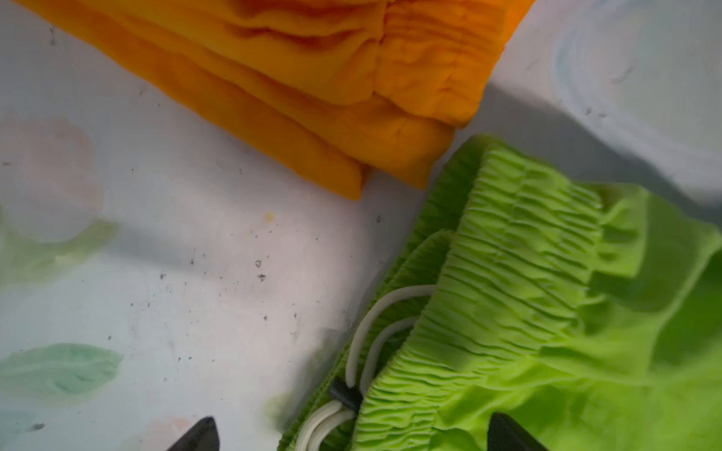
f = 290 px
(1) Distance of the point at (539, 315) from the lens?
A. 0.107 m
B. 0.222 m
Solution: A.
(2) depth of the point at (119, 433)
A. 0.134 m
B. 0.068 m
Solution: A.
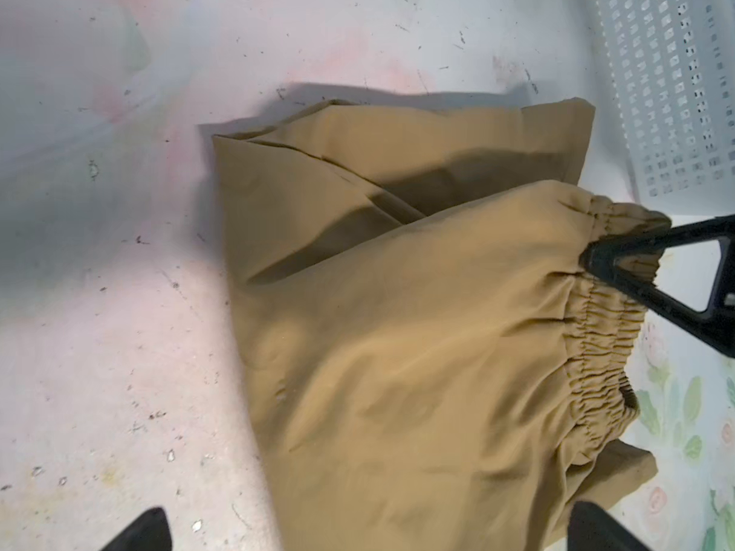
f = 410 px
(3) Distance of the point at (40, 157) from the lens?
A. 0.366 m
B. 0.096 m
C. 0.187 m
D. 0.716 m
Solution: C.
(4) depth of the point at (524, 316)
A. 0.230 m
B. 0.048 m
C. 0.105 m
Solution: A.
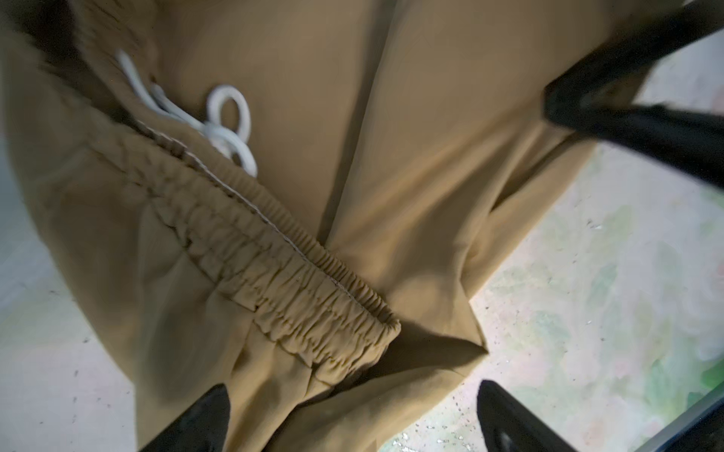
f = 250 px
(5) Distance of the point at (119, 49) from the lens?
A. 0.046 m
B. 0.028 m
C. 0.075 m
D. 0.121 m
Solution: D.
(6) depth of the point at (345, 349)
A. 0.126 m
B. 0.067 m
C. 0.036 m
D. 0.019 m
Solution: A.
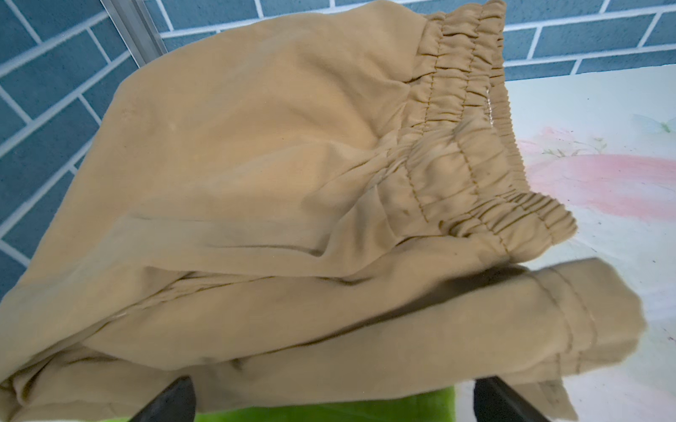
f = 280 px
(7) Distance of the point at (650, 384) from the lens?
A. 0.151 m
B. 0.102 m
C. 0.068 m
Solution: A.
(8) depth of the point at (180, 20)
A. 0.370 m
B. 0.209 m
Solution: A.
